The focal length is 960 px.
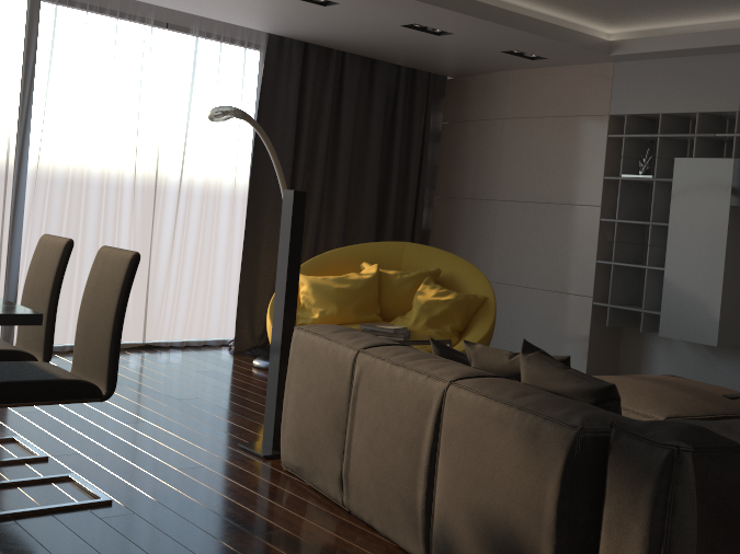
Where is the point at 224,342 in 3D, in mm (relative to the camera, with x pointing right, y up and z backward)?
(-1181, -530, -8148)

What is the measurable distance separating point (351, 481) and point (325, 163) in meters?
4.71

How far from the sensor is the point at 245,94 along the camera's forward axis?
316 inches

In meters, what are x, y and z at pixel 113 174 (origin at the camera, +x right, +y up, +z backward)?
(-1.87, 0.76, -7.35)

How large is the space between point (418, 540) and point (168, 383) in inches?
133

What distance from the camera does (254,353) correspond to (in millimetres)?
7871

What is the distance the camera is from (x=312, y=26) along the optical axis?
702 centimetres

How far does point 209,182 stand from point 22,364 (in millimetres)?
4089

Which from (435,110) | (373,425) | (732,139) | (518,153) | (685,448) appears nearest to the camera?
(685,448)

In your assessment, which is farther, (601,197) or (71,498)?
(601,197)

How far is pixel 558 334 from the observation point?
749 cm

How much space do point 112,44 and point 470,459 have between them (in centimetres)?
520

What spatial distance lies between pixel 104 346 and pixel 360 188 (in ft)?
15.8

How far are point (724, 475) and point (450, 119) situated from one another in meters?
6.71

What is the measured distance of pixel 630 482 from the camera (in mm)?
2449

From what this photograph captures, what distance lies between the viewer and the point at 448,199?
28.9 ft

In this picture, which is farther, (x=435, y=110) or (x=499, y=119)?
(x=435, y=110)

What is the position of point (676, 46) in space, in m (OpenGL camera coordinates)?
(2.10, 1.58, -6.37)

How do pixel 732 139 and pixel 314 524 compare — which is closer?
pixel 314 524

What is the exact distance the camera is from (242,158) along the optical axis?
317 inches

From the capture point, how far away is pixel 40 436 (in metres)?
4.83

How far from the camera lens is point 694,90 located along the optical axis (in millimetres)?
6497

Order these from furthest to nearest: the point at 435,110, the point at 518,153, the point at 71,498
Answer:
the point at 435,110
the point at 518,153
the point at 71,498
